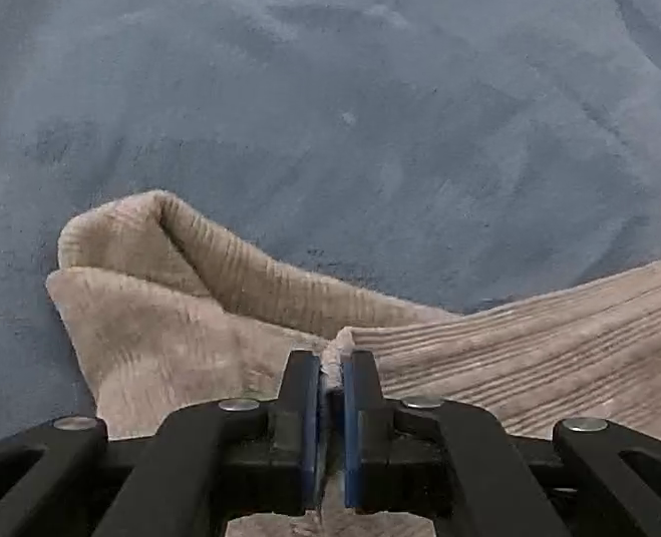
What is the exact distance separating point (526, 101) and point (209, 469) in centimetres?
28.3

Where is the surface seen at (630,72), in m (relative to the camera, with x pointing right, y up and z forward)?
(0.161, 0.102, 0.367)

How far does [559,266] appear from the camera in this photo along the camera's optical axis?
285 millimetres

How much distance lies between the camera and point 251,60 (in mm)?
325

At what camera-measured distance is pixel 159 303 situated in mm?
229

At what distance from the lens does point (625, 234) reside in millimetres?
298

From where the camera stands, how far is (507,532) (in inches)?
3.13

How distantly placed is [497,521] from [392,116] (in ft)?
0.834

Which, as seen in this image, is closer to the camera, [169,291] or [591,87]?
[169,291]

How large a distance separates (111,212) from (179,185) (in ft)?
0.139

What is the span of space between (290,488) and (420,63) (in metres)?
0.271

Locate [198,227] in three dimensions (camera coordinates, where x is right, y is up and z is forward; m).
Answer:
(-0.043, 0.013, 0.241)

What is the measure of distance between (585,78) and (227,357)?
243mm

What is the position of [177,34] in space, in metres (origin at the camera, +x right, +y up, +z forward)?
(-0.071, 0.107, 0.328)

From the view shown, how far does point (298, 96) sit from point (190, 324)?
13.1cm

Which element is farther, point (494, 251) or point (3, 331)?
point (494, 251)

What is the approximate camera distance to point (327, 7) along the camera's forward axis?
14.12 inches

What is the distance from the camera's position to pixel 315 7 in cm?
35.7

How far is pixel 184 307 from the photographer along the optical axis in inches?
9.05

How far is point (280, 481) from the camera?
0.108 m

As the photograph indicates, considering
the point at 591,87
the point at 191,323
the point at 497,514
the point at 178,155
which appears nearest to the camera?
the point at 497,514

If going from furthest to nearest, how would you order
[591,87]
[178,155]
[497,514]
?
[591,87] > [178,155] > [497,514]
